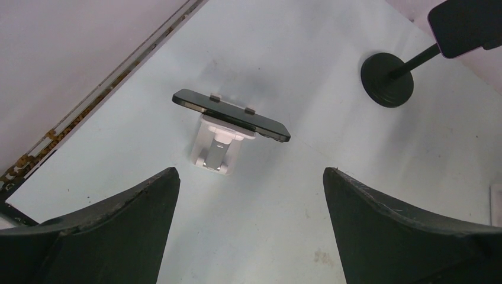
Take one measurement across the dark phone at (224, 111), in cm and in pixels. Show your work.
Actual size ≈ 14.4 cm
Endpoints: (174, 93), (290, 135)
Apparent size = √((290 − 174)² + (135 − 93)²) = 123 px
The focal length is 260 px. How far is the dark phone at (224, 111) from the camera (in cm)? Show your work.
Depth = focal length × actual size ÷ apparent size = 260 × 14.4 ÷ 123 = 30.4 cm
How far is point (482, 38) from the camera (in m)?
0.30
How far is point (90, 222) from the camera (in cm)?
7.4
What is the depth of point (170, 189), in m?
0.14
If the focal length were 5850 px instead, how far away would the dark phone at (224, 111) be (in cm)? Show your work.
Depth = focal length × actual size ÷ apparent size = 5850 × 14.4 ÷ 123 = 684.9 cm
